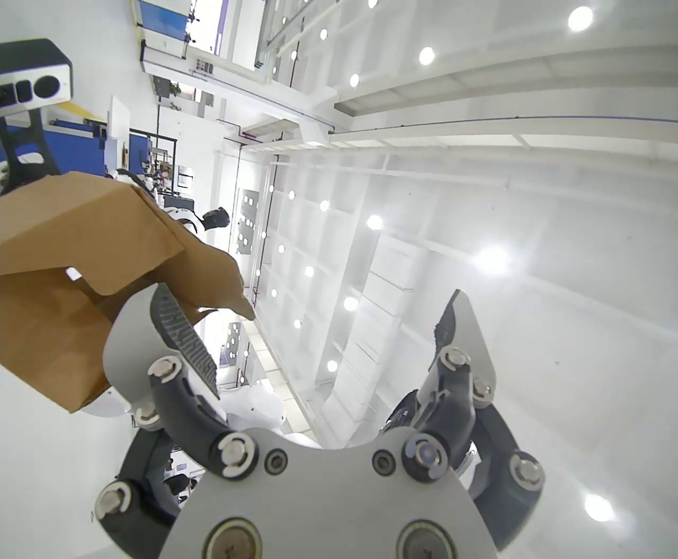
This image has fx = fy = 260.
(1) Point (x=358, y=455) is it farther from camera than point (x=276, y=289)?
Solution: No
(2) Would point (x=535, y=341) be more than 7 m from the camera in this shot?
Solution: No
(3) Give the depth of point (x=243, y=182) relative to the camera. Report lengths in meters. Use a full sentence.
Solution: The photo places point (x=243, y=182) at a depth of 7.62 m.
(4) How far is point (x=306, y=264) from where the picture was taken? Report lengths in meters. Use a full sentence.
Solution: The distance from the camera to point (x=306, y=264) comes out to 7.04 m.
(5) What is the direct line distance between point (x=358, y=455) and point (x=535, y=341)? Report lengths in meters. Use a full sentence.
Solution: Point (x=358, y=455) and point (x=535, y=341) are 4.37 m apart.
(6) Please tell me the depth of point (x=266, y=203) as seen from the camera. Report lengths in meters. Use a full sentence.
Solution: The distance between the lens and point (x=266, y=203) is 8.11 m.
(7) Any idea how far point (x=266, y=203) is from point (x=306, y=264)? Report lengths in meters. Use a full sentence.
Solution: distance from point (x=266, y=203) to point (x=306, y=264) is roughly 2.70 m
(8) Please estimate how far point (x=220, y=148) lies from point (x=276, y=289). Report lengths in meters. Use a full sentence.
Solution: The 3D distance between point (x=220, y=148) and point (x=276, y=289) comes to 4.31 m.
